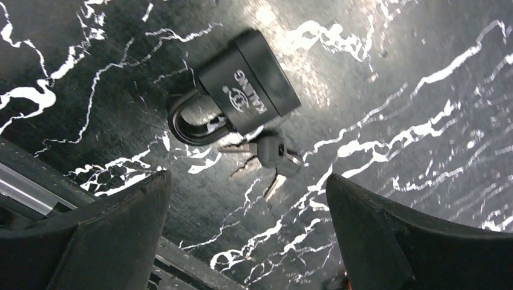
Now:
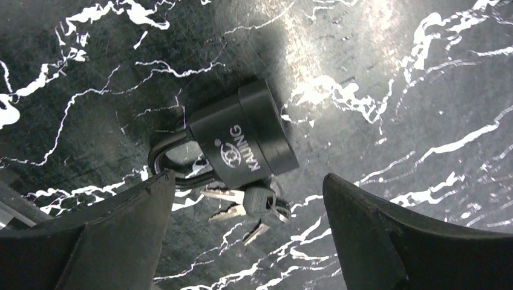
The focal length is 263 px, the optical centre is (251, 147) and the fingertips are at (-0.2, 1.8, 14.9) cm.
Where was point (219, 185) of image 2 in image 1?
[233, 141]
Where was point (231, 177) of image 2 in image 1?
[243, 123]
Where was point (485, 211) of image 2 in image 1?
[489, 138]
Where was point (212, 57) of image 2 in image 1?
[209, 18]
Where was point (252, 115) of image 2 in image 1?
[252, 60]
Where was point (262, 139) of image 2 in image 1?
[264, 82]
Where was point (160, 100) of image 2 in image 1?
[170, 66]
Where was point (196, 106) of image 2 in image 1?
[203, 66]
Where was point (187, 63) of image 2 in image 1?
[189, 27]
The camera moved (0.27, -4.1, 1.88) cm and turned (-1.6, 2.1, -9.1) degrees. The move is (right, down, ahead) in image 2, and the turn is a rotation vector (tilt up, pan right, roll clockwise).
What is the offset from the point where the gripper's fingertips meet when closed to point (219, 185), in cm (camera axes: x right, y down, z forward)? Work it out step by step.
In image 1: (233, 141)
Lens distortion: small
With the camera's turn undone = (233, 141) rotated by (1.6, -2.1, 9.1) degrees = (225, 130)
Parallax in y = 130 - 185 = -55 px
Pixels from centre = 130 - 147 = -17 px
Depth = (focal length * move down - pixels from centre * move ahead) / parallax = (263 * (-4.1) - (-17) * 1.88) / (-55) = (-1078.3 - (-31.96)) / (-55) = -1046.34 / (-55) = 19.0 cm
Right of the camera = (x - centre x) * depth / focal length = (219 - 251) * 19.0 / 263 = -2.3 cm
Down from the camera = (y - centre y) * depth / focal length = (185 - 147) * 19.0 / 263 = 2.7 cm
Offset = (right, down, depth) - fingertips = (-2.3, 2.7, 19.0) - (-0.2, 1.8, 14.9) = (-2.1, 0.9, 4.1) cm
Between the fingers? no
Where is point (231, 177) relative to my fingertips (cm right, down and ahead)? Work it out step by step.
In image 1: (243, 123)
Lens distortion: small
With the camera's turn undone = (243, 123) rotated by (1.6, -2.1, 9.1) degrees = (238, 114)
Parallax in y = 114 - 177 = -63 px
Pixels from centre = 114 - 147 = -33 px
Depth = (focal length * move down - pixels from centre * move ahead) / parallax = (263 * (-4.1) - (-33) * 1.88) / (-63) = (-1078.3 - (-62.04)) / (-63) = -1016.26 / (-63) = 16.1 cm
Right of the camera = (x - centre x) * depth / focal length = (231 - 251) * 16.1 / 263 = -1.2 cm
Down from the camera = (y - centre y) * depth / focal length = (177 - 147) * 16.1 / 263 = 1.8 cm
Offset = (right, down, depth) - fingertips = (-1.2, 1.8, 16.1) - (-0.2, 1.8, 14.9) = (-1.0, 0.0, 1.2) cm
Between the fingers? maybe
